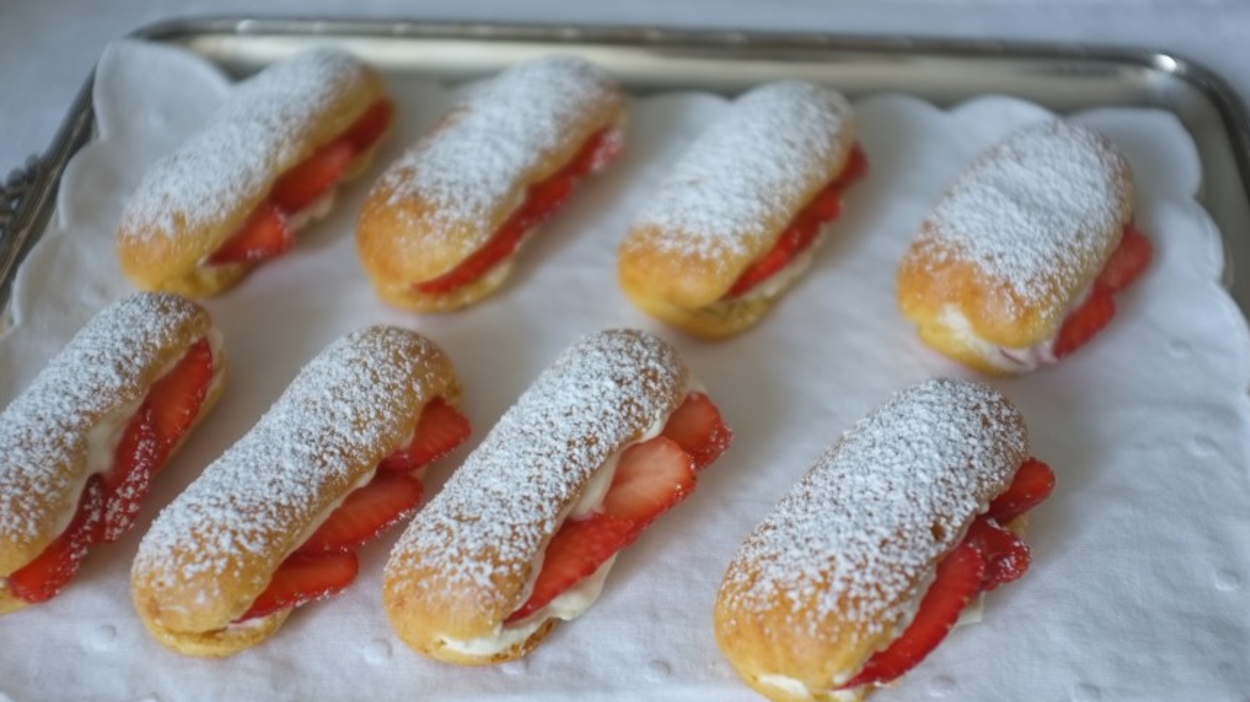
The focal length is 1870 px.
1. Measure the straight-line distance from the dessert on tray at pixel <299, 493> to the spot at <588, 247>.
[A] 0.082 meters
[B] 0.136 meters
[B] 0.136 meters
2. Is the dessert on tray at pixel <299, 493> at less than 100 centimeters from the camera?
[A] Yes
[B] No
[A] Yes
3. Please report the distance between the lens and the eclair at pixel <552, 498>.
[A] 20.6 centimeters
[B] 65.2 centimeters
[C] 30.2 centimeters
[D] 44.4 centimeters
[D] 44.4 centimeters
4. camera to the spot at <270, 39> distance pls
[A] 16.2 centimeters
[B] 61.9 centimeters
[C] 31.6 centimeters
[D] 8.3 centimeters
[B] 61.9 centimeters
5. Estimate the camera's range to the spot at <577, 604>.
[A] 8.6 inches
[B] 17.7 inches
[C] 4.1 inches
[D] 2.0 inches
[B] 17.7 inches
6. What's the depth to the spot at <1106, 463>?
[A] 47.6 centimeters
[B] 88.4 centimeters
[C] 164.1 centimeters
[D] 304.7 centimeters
[A] 47.6 centimeters
